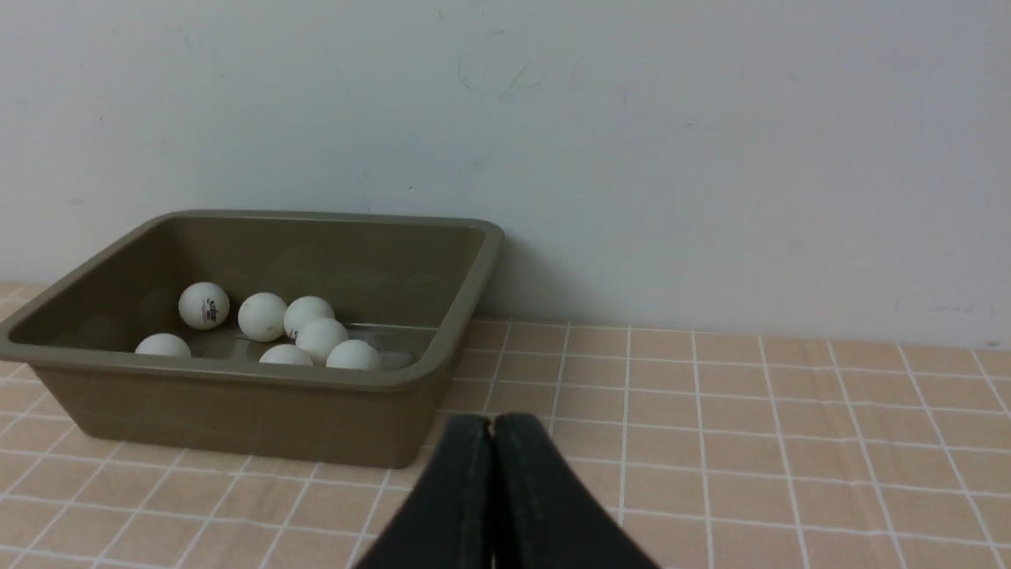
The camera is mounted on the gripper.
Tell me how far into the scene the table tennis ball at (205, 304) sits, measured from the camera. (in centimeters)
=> 65.1 centimeters from the camera.
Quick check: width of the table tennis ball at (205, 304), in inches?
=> About 1.5 inches across.
